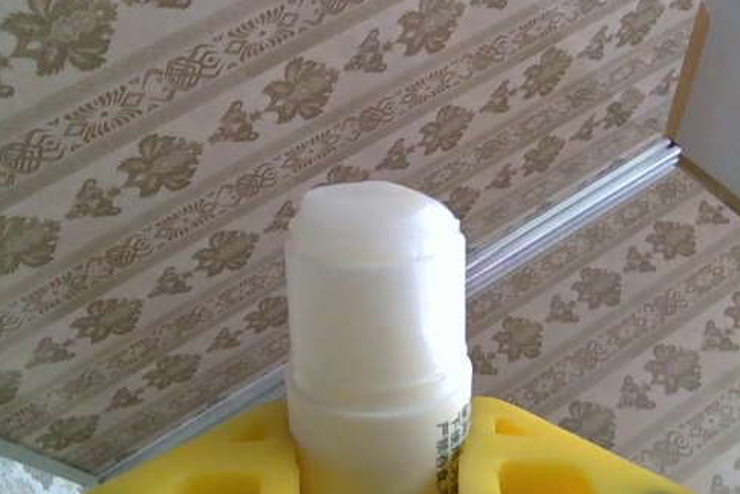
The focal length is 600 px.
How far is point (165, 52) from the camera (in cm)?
44.6
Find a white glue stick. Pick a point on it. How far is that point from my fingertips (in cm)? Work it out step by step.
Where the fingertips would meet: at (379, 434), depth ≈ 9.4 cm
White glue stick: at (378, 377), depth ≈ 7.2 cm
Forward = object depth - fingertip depth = 7.2 - 9.4 = -2.2 cm
Right of the fingertips ≈ -0.1 cm
Down from the fingertips ≈ -1.5 cm
Total distance = sqrt(forward^2 + right^2 + down^2) = sqrt((-2.2)^2 + (-0.1)^2 + (-1.5)^2) = 2.7 cm
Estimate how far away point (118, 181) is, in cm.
50.1
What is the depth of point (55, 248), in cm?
51.4
